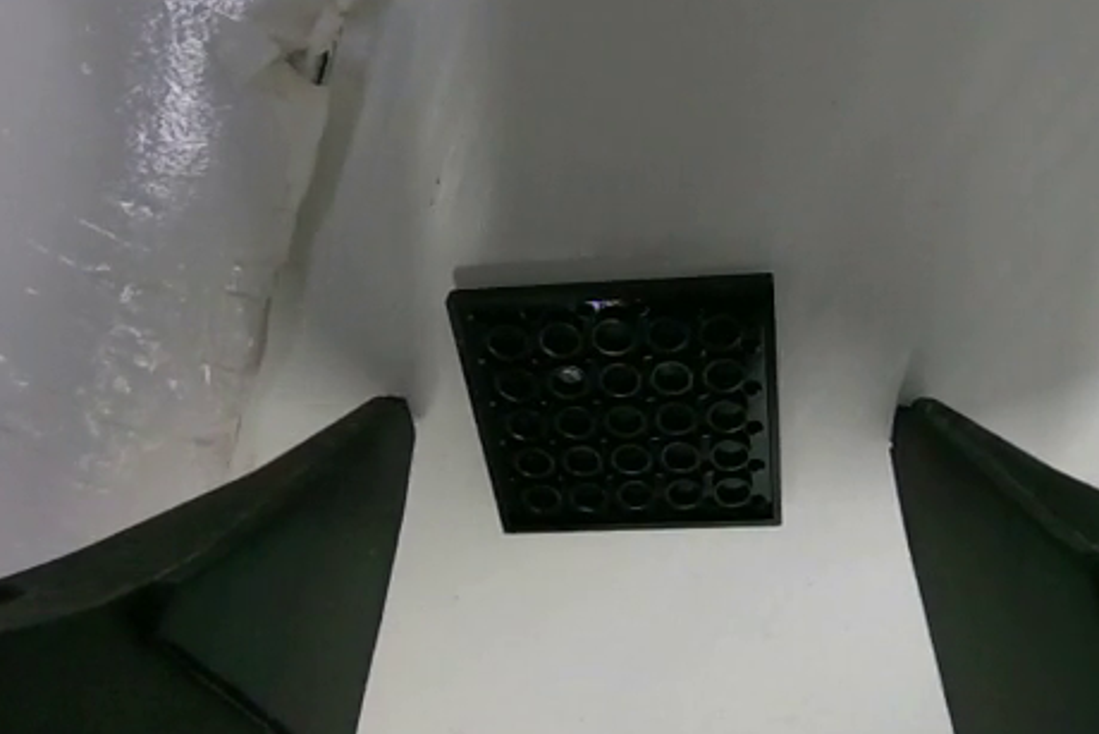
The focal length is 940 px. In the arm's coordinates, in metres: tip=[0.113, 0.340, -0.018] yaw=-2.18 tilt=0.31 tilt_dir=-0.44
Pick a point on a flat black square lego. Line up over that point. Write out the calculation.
Flat black square lego: at (617, 400)
Spot straight below the gripper: (649, 418)
Offset right in the picture ~ -0.005 m
Offset up in the picture ~ 0.006 m
Picture right, in the arm's axes = (cos(yaw), sin(yaw)) = (cos(-2.18), sin(-2.18)) = (-0.572, -0.820)
Picture up, in the arm's axes = (-sin(yaw), cos(yaw)) = (0.820, -0.572)
Move = offset right * picture right + offset up * picture up = -0.005 * (-0.572, -0.820) + 0.006 * (0.820, -0.572) = (0.008, 0.001) m
Target = tip + move = (0.113, 0.340) + (0.008, 0.001) = (0.121, 0.341) m
Distance to move = sqrt(0.008**2 + 0.001**2) = 0.008 m
Lined up before the move (within 0.02 m)? 0.008 < 0.02, so yes
